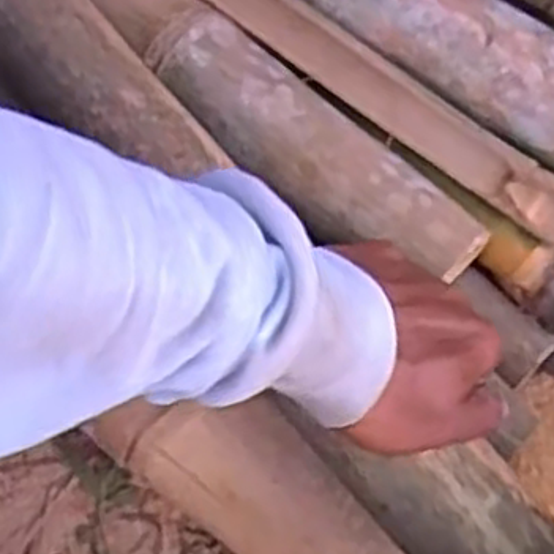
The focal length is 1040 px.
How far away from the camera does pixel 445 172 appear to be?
0.576m

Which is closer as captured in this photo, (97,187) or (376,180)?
(97,187)

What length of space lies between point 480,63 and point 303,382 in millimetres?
222

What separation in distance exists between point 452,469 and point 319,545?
121 millimetres

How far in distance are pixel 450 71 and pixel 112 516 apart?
342 mm

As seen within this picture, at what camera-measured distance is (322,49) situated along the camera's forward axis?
585mm

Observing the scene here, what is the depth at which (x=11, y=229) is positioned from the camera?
1.073 ft

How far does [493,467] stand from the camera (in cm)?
48.2

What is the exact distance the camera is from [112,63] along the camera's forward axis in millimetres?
527

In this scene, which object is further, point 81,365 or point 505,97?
point 505,97

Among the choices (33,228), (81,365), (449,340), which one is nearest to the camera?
(33,228)

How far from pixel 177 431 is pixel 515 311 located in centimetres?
20.1

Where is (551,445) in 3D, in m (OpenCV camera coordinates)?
(0.161, 0.098, 0.650)

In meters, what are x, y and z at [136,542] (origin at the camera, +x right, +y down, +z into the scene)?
(-0.088, 0.163, 0.662)

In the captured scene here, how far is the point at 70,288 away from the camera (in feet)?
1.139

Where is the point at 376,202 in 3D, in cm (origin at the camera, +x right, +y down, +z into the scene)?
(5.1, -3.9, 54.4)

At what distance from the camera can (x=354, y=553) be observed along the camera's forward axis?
567 mm

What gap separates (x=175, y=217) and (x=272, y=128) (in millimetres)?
192

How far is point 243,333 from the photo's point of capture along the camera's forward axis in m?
0.393

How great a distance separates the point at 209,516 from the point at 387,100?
0.250 meters

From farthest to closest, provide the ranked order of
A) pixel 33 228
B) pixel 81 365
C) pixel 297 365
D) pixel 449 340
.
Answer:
pixel 449 340 > pixel 297 365 > pixel 81 365 > pixel 33 228

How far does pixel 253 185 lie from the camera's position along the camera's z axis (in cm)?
42.8

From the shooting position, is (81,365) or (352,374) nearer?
(81,365)
